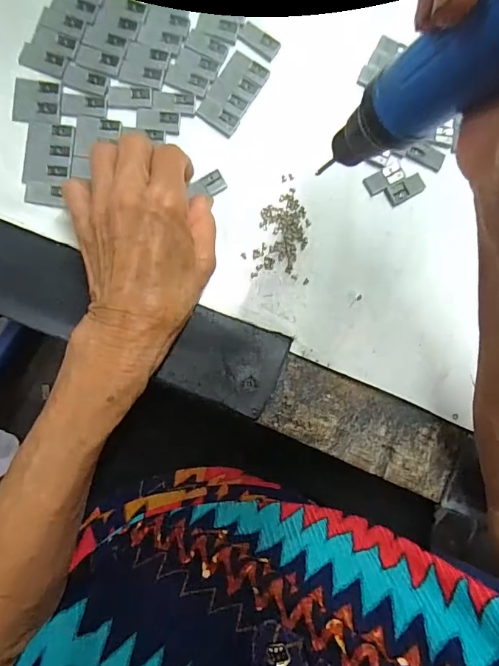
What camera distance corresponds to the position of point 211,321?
272 mm

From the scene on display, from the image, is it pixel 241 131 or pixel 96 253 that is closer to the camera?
pixel 96 253

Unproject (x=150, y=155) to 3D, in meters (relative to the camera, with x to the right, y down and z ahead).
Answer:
(-0.053, -0.095, 0.231)

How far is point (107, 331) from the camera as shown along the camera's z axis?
22.0 cm

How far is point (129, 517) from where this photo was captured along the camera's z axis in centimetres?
31.4

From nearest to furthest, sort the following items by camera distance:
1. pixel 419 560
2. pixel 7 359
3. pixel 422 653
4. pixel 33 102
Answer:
pixel 422 653, pixel 419 560, pixel 33 102, pixel 7 359

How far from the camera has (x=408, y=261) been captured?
299mm

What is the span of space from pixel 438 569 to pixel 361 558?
0.132 feet

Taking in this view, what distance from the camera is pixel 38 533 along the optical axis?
0.716 feet

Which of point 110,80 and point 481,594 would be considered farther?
point 110,80

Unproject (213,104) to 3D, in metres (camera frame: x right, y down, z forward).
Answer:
(-0.024, -0.152, 0.289)

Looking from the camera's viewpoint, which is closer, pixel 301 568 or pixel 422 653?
pixel 422 653

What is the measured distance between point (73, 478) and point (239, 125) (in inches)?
9.46

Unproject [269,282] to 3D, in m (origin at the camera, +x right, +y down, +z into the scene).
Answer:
(0.013, -0.034, 0.290)

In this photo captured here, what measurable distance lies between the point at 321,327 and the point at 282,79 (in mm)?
172

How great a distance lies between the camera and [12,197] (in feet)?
0.860

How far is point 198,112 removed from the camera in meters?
0.288

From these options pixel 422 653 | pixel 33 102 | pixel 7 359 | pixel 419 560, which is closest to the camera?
pixel 422 653

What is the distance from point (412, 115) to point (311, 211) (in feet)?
0.406

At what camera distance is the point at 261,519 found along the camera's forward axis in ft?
0.956

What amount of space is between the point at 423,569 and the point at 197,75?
0.331m

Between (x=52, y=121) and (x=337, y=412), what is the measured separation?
262 millimetres

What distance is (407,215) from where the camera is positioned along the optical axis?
30.4cm
